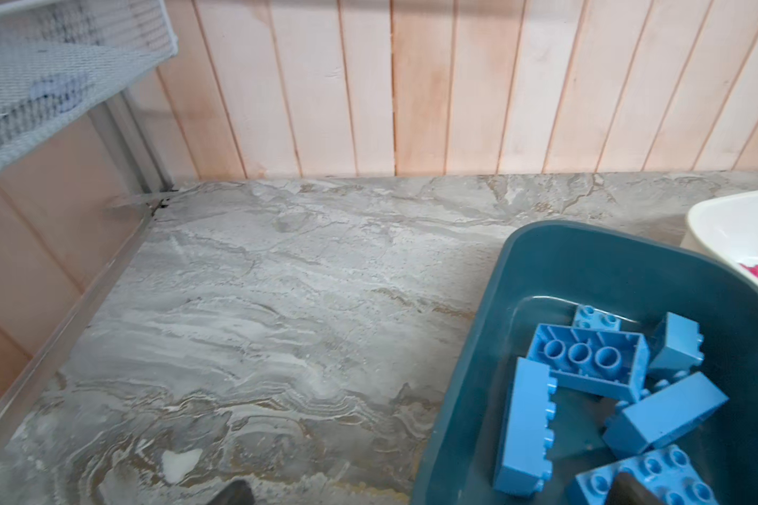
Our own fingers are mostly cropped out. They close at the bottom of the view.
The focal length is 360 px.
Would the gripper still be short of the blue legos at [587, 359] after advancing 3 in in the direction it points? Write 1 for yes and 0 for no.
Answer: 1
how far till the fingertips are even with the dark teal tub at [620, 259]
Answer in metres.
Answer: 0.179 m.
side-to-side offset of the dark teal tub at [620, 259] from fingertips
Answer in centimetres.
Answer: 14.2 cm to the right.
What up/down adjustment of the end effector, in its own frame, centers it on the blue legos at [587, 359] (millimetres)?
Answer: 41 mm down.
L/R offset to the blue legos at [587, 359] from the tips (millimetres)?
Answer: 96 mm to the right.
